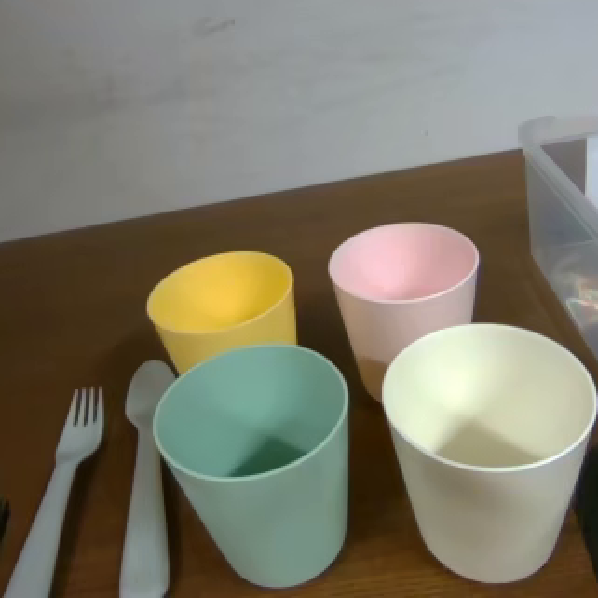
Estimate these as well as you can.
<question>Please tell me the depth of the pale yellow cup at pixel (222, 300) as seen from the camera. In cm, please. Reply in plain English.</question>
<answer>I'd estimate 35.1 cm.</answer>
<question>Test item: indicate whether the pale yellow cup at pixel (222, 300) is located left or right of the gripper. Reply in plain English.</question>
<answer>Left.</answer>
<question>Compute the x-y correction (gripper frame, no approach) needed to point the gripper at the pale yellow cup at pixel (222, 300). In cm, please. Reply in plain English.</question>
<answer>It's 4.3 cm to the left and 10.1 cm down in the gripper's frame.</answer>
